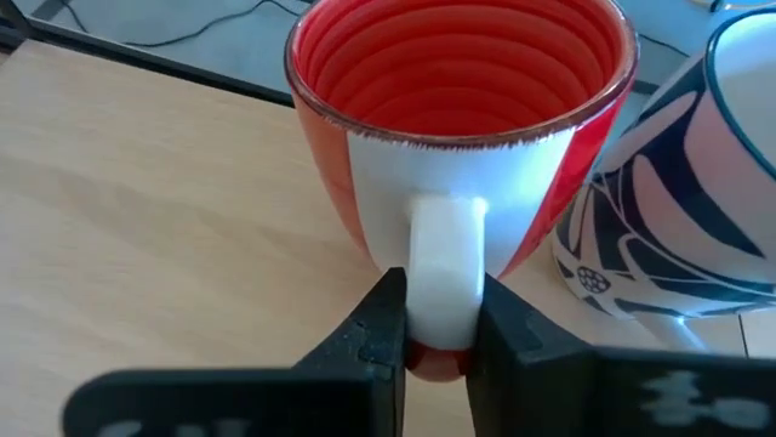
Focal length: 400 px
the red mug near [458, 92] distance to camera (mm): 140
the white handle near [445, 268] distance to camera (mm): 80
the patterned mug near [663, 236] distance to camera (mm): 123
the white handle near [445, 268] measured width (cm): 1.6
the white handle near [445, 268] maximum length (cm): 3.3
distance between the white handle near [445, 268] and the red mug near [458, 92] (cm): 8.2
